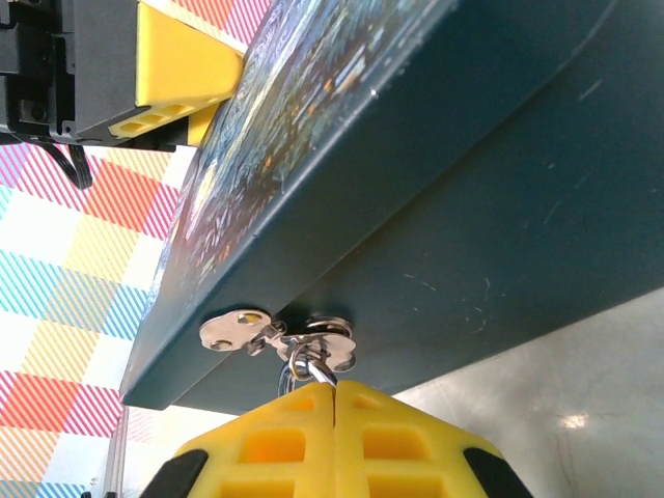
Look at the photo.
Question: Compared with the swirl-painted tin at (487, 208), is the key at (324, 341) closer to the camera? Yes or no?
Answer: No

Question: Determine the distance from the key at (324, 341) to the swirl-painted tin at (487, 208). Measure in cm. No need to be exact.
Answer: 5 cm

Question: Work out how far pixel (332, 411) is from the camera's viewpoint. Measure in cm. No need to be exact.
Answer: 8 cm

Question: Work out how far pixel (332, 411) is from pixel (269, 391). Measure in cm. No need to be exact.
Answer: 7 cm

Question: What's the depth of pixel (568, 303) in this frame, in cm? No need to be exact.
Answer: 9 cm

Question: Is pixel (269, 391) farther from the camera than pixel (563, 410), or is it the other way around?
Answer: Pixel (269, 391)

